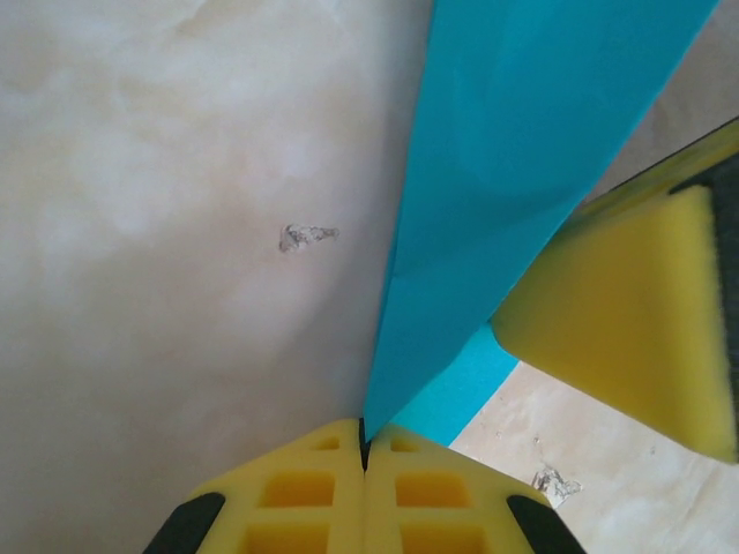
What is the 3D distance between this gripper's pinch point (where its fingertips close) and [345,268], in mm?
38

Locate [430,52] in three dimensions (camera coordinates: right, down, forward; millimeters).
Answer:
(15, -52, 102)

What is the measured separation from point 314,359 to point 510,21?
83 millimetres

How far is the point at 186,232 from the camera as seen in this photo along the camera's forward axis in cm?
8.6

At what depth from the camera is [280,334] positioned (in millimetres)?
94

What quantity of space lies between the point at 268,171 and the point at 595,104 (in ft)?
0.205

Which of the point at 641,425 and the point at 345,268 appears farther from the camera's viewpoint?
the point at 641,425

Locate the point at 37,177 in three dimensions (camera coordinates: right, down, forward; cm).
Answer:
(-5.5, -1.8, 7.7)

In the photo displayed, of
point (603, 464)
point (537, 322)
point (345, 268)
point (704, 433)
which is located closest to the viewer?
point (704, 433)

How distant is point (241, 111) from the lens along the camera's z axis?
89 millimetres

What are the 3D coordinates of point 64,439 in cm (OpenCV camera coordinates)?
(-5.3, 2.8, 8.0)

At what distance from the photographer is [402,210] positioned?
4.02 inches

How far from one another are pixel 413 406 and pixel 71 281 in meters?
0.072

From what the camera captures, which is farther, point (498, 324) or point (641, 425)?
point (641, 425)

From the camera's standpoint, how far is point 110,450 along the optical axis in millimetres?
83

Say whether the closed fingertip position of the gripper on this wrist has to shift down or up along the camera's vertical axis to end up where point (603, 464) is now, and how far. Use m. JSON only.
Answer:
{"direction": "down", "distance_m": 0.019}

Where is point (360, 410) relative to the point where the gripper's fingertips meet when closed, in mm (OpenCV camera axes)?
(-1, -5, 8)

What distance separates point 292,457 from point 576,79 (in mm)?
85

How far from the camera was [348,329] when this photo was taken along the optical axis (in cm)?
9.9

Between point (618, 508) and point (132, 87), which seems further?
point (618, 508)

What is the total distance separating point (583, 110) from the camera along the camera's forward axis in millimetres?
82

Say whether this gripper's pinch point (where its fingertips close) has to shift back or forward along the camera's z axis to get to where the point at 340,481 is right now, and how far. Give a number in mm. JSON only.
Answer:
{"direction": "back", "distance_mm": 26}

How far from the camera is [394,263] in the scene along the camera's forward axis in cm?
10.3

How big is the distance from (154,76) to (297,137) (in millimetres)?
28

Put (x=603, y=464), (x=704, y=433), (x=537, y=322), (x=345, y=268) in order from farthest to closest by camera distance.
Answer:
(x=603, y=464) → (x=345, y=268) → (x=537, y=322) → (x=704, y=433)

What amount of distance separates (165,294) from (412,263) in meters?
0.050

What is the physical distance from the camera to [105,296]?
0.081 m
